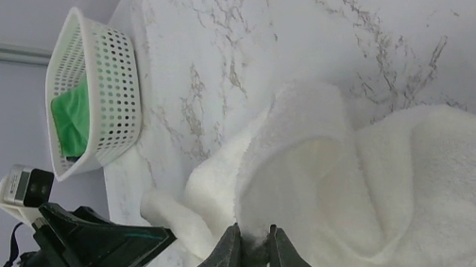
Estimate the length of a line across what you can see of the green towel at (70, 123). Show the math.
True size ≈ 13.5 cm
Edge pixels: (68, 92), (73, 156)
Apparent size = √((73 - 68)² + (156 - 92)²) = 64 px
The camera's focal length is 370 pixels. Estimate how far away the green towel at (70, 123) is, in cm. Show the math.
Distance = focal length × true size / apparent size = 370 × 13.5 / 64 = 78.0 cm
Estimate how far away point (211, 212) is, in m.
0.392
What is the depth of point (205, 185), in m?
0.393
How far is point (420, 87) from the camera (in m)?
0.236
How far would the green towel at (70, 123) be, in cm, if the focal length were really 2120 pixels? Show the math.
Distance = focal length × true size / apparent size = 2120 × 13.5 / 64 = 447.2 cm
